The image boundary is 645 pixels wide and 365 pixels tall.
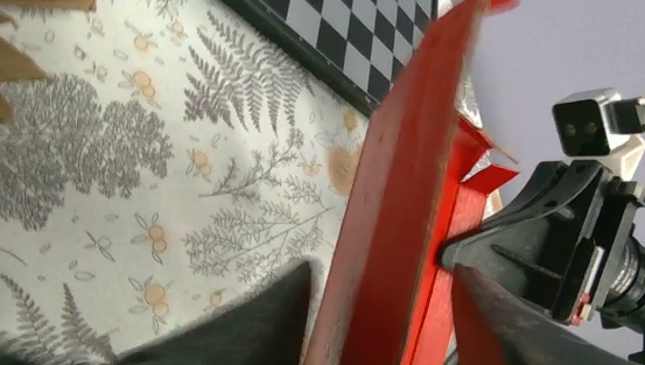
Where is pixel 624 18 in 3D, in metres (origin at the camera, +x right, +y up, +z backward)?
(0.396, 0.217, -0.621)

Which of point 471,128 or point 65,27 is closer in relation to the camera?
point 471,128

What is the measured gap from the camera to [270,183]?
1.296 feet

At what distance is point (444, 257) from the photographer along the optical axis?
0.265 m

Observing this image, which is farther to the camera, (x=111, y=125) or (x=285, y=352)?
(x=111, y=125)

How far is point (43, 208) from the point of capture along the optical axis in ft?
0.899

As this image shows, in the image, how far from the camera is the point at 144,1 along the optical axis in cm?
34.5

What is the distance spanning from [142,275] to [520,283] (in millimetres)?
222

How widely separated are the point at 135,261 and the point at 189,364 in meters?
0.243

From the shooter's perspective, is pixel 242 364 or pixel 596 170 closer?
pixel 242 364

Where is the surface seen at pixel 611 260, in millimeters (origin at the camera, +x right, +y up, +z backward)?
(171, -46, -274)

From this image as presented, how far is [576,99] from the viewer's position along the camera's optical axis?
1.061 feet

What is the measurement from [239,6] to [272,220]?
16.3 centimetres

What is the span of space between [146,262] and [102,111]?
9.1 centimetres

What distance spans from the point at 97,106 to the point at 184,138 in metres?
0.056

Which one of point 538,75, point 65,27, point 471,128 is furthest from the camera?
point 538,75

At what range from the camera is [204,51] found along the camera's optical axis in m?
0.374

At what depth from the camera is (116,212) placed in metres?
0.301

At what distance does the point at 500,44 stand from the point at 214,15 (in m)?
0.488

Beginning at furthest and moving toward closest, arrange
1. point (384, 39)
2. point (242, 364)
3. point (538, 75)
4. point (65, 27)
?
point (538, 75) → point (384, 39) → point (65, 27) → point (242, 364)

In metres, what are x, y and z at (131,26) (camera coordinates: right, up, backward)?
(-0.117, 0.096, -0.335)

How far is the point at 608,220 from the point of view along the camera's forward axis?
287 mm

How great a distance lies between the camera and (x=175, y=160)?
33.8 centimetres
